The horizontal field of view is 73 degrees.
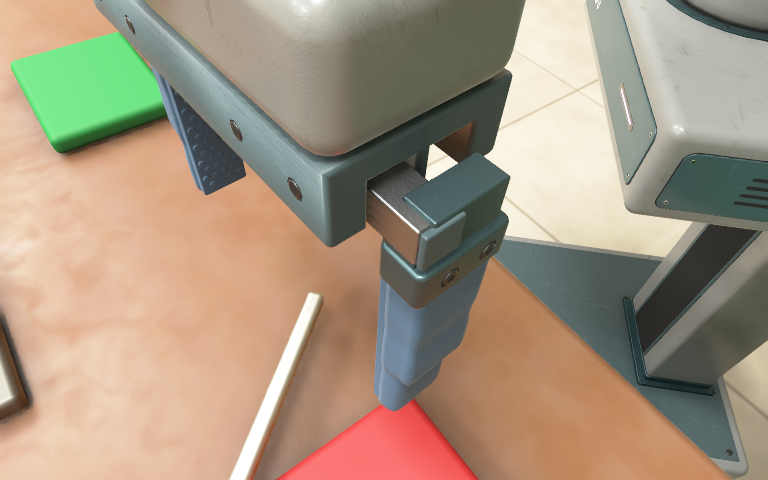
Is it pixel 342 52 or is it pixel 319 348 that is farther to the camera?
pixel 319 348

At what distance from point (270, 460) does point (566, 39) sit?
2.20 m

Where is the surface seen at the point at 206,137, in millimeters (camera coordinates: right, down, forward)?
(-69, -40, 202)

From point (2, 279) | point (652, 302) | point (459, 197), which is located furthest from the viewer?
point (652, 302)

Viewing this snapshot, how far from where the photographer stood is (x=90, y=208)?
37.8cm

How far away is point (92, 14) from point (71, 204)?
0.28 meters

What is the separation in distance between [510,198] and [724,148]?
1173 millimetres

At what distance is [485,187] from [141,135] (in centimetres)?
40.8

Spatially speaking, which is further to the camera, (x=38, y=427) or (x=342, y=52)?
(x=38, y=427)

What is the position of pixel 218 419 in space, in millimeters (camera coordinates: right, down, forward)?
(-91, 99, 287)

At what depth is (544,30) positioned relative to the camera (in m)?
2.14

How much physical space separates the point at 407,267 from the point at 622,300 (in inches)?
40.52

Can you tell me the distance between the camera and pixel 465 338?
326 mm

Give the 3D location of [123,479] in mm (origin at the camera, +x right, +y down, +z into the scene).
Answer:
(-133, 122, 266)

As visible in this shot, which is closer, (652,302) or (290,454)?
(290,454)

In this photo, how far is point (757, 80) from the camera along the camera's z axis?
15.65 inches

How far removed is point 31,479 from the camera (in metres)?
0.26

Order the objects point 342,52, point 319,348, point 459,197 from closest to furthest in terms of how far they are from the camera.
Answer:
1. point 342,52
2. point 459,197
3. point 319,348

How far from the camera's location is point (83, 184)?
39.3 cm

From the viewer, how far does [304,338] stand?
0.952ft

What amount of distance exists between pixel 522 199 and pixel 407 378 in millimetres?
1452

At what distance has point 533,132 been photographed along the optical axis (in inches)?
67.73

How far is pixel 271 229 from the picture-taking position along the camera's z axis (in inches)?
14.71
